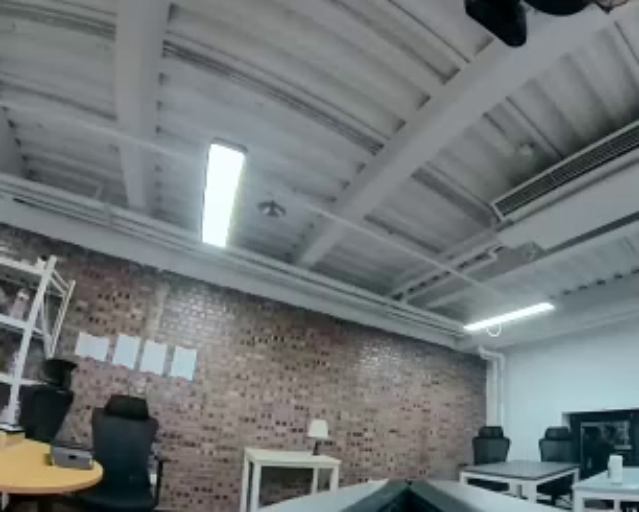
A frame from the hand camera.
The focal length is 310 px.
- distance from camera to pixel <161, 425> (centimeters): 262
- pixel <358, 147> camera distance (centimeters): 226
- 3D distance between pixel <161, 425> and pixel <172, 72> (centimeters): 281
- pixel <462, 193> distance to camera (centimeters): 236
